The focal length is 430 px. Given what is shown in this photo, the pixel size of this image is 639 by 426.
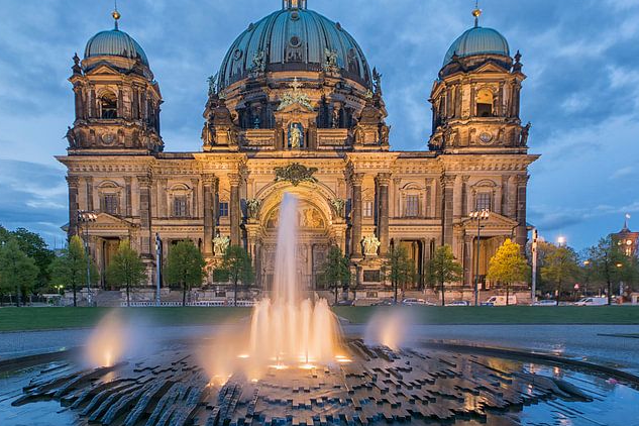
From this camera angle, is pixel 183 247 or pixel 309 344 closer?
pixel 309 344

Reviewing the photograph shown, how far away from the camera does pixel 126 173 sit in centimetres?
5213

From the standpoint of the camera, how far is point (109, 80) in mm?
51525

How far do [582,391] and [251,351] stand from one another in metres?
9.04

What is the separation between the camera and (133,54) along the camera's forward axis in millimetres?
54446

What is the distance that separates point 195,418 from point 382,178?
154 feet

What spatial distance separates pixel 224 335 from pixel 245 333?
3.33ft

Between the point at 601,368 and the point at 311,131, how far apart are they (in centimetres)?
4518

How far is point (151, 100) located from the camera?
58134 millimetres

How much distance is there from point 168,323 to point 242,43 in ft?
178

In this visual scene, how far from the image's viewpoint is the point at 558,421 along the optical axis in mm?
8242

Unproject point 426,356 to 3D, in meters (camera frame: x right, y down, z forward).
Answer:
(3.28, 4.41, 13.73)

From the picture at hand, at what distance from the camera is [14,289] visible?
47.6 m

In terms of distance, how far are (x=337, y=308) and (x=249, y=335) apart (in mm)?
21512

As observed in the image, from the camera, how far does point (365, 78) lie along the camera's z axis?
69.8 meters

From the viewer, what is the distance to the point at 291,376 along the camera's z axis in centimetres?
1097

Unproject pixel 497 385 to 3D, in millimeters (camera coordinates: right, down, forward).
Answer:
(4056, 3927, 10315)

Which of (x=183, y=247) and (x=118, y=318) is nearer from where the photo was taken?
(x=118, y=318)

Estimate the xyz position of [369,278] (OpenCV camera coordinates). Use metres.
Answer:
(5.81, 7.51, 51.17)

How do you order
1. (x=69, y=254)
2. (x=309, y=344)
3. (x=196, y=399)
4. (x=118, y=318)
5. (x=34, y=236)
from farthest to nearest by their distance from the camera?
(x=34, y=236) > (x=69, y=254) > (x=118, y=318) > (x=309, y=344) > (x=196, y=399)

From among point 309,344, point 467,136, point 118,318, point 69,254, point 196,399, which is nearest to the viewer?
point 196,399

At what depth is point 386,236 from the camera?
5369 cm

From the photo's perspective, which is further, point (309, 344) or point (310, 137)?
point (310, 137)
